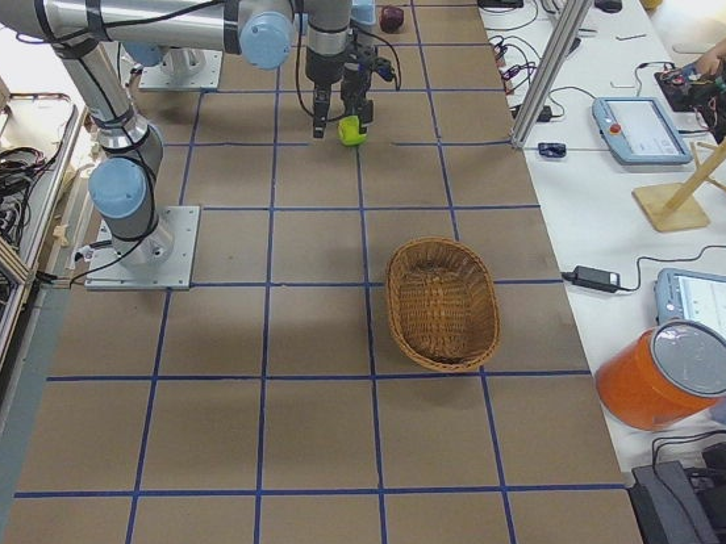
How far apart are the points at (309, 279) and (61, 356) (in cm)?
59.3
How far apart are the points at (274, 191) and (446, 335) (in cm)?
61.3
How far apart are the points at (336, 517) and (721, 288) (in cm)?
112.2
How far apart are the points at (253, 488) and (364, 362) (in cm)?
35.4
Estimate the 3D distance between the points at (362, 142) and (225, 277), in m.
0.579
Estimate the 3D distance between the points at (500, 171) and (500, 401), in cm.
68.3
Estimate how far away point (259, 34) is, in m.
0.705
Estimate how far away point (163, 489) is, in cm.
95.4
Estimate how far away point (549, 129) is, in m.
1.559
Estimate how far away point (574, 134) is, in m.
1.551
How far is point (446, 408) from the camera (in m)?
1.028
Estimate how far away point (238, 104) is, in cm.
151.8
